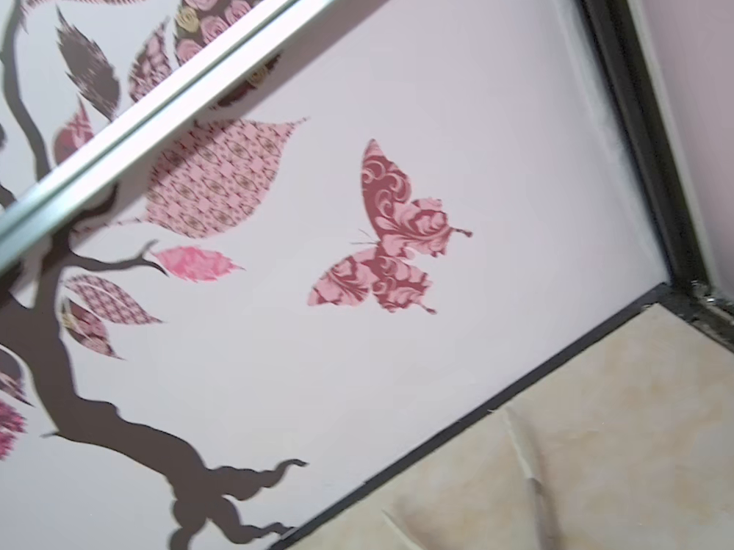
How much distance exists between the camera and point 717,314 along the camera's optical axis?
49.4 cm

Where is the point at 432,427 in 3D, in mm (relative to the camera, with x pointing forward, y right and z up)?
(595, 81, -177)

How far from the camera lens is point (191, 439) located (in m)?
0.576

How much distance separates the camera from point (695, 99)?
407mm

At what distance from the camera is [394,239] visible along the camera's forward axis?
531 mm

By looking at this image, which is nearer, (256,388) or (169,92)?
(169,92)

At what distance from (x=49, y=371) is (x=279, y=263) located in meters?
0.260

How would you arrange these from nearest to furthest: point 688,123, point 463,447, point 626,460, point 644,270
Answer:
point 626,460
point 688,123
point 463,447
point 644,270

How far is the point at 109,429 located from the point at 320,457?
0.237 m

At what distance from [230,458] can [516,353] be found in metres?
0.363

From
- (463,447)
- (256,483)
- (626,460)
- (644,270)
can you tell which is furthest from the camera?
(256,483)

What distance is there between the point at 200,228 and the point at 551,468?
0.400m

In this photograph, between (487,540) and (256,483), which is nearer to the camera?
(487,540)

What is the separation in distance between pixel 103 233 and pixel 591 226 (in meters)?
0.505

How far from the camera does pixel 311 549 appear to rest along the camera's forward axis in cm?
54.7

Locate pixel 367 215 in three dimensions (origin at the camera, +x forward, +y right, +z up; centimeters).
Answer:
(51.9, 0.2, 5.6)

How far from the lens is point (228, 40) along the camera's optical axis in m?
0.405

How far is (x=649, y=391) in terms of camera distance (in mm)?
443

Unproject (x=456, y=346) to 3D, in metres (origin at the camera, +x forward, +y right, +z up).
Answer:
(0.573, 0.107, -0.081)

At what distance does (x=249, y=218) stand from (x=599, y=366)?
388 millimetres

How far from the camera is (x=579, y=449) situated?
43.8 centimetres

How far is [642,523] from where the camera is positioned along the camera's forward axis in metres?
0.357

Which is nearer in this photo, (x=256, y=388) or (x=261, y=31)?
(x=261, y=31)
